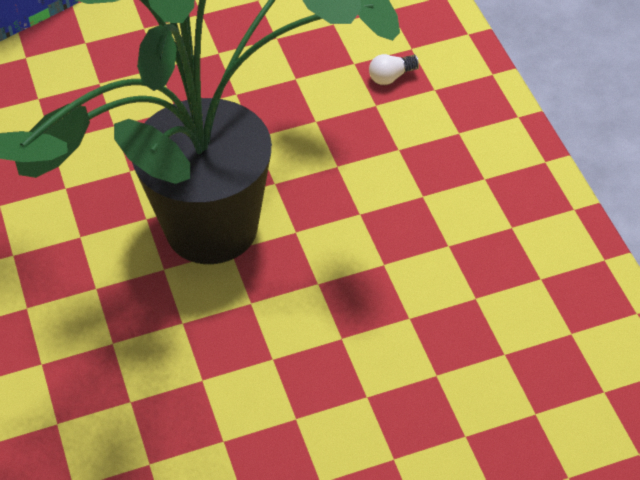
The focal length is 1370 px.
Pixel (253, 133) sits 88.6 centimetres from the camera.
In camera coordinates, pixel (176, 378) has a depth of 86.7 centimetres.
Given the bulb at (391, 67) and pixel (219, 203), the farther one from the lens is the bulb at (391, 67).
The vector from pixel (176, 378) to the bulb at (391, 67) has a length of 29.4 centimetres.
Between pixel (225, 102) and pixel (618, 160), the one lying at greater depth is pixel (618, 160).
